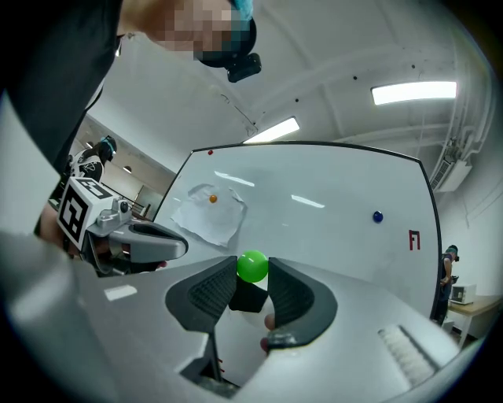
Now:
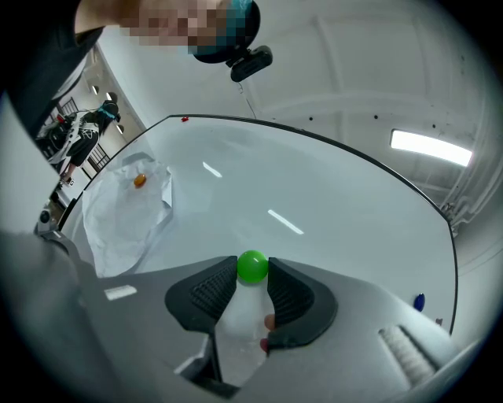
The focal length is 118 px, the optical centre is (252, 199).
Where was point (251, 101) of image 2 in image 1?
[239, 105]
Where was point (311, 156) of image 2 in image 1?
[296, 158]
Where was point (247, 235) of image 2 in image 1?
[278, 202]
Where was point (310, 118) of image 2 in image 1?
[296, 100]
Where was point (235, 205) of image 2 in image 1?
[269, 193]
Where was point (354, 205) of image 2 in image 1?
[320, 177]
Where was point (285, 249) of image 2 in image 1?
[292, 202]
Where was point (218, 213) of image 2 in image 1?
[264, 198]
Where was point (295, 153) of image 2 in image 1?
[287, 159]
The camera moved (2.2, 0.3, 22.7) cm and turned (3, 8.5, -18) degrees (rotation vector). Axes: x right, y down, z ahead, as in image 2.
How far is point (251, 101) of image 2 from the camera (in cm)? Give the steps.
In image 1: (239, 105)
Lens distortion: too large to triangulate
Estimated depth ≈ 192.9 cm
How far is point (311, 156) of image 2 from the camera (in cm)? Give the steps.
In image 1: (296, 158)
Lens distortion: too large to triangulate
Estimated depth ≈ 20.2 cm
